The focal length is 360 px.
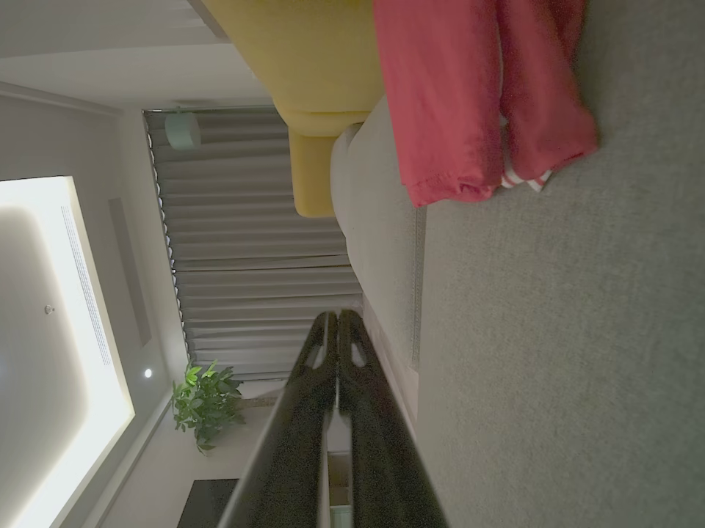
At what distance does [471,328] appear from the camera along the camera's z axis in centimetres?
25.7

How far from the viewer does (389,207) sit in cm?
66.3

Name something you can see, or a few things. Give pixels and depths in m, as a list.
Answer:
- garment (474, 96): 0.167 m

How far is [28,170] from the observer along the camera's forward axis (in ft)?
7.488

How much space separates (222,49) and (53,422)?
2.757 metres

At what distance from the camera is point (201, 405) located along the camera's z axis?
3.206m

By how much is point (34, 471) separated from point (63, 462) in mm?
278

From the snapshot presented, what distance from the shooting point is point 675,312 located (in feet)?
0.383

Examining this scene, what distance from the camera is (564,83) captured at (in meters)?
0.147

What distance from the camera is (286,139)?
351.6cm

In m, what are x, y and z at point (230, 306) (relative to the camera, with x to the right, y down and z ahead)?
(-1.357, 0.467, 3.927)

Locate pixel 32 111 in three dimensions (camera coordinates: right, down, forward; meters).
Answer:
(-2.133, -1.025, 2.320)

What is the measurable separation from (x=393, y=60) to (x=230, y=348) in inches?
166.39

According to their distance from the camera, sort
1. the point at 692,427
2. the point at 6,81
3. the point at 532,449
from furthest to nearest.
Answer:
the point at 6,81
the point at 532,449
the point at 692,427

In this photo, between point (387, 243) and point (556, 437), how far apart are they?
1.734 ft

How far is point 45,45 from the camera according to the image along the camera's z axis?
152.4cm

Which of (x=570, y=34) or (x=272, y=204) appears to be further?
(x=272, y=204)
